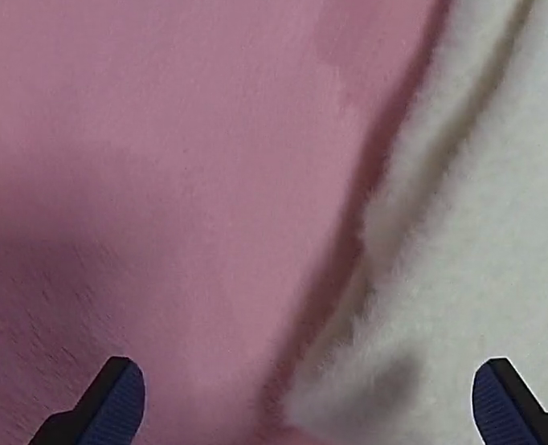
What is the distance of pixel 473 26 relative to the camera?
185mm

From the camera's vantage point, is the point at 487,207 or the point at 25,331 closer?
the point at 25,331

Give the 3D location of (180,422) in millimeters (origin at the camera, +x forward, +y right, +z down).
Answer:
(165, -34, 71)

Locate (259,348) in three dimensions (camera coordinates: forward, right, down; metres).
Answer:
(0.173, -0.005, 0.045)

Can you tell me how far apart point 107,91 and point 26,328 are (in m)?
0.089

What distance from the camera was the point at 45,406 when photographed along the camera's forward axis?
15.5 centimetres

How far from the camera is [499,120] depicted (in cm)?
18.4

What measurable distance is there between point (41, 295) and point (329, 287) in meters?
0.105

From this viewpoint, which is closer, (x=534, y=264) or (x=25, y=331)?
(x=25, y=331)

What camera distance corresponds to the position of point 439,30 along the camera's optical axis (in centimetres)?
19.6

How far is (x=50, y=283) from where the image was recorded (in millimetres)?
159

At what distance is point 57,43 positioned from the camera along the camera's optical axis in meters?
0.165

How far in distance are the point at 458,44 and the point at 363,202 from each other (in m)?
0.077

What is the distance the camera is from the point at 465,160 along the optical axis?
6.96 inches

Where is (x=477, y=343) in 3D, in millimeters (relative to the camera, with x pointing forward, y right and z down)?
(179, 80, 48)

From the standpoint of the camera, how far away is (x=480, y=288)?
179 millimetres

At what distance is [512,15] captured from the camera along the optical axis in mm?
190

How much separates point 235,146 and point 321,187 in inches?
1.39

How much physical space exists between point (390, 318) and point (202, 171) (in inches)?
3.36

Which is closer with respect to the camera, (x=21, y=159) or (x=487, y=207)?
(x=21, y=159)

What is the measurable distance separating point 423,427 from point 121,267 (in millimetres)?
129
